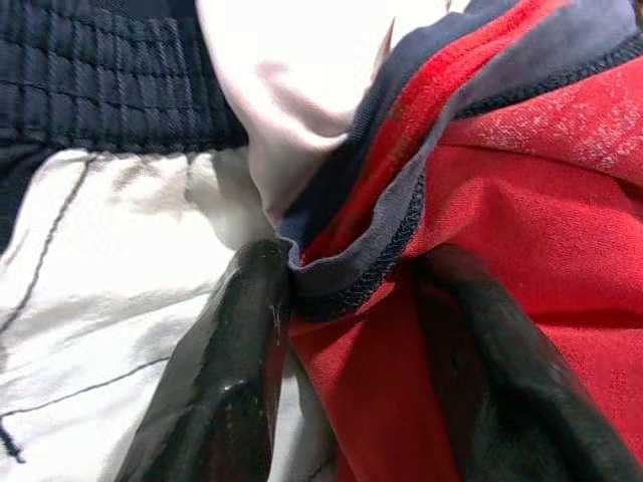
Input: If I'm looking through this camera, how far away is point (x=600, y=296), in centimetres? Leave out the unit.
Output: 9.5
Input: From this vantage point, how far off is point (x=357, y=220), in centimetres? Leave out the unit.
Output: 8.8
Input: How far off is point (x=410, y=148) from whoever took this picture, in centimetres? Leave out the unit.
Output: 8.1
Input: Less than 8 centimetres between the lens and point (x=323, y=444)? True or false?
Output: false
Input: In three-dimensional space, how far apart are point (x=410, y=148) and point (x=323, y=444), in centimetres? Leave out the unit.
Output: 7.8
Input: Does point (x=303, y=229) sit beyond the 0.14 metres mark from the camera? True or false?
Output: false
